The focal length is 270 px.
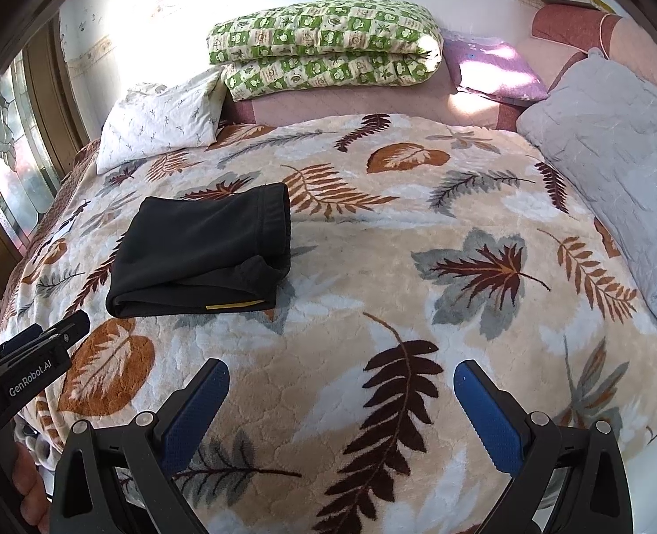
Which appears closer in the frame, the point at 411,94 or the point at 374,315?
the point at 374,315

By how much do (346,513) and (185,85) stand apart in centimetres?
83.1

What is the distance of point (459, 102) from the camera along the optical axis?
50.7cm

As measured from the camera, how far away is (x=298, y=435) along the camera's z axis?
0.155 metres

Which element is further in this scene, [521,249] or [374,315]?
[521,249]

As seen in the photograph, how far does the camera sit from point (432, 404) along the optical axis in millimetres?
160

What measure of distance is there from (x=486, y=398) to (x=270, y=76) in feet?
2.081

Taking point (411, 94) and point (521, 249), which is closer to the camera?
point (521, 249)

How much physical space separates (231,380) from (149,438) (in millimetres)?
136

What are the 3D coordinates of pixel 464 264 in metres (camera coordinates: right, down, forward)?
(0.136, -0.004, 0.248)

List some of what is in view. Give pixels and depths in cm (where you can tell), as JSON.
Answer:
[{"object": "blanket", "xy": [377, 297], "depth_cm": 22.9}, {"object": "grey quilt", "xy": [618, 156]}, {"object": "green-checked quilt", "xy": [324, 41]}]

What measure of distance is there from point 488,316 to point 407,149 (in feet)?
1.135

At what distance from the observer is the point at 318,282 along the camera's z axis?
247 millimetres

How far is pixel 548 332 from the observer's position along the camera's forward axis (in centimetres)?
17.7

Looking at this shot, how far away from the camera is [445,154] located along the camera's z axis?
1.385 feet

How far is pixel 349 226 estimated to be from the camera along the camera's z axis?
0.297 meters

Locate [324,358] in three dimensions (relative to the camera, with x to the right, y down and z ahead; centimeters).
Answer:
(-0.4, 6.7, 19.3)

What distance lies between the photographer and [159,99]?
47.4 cm
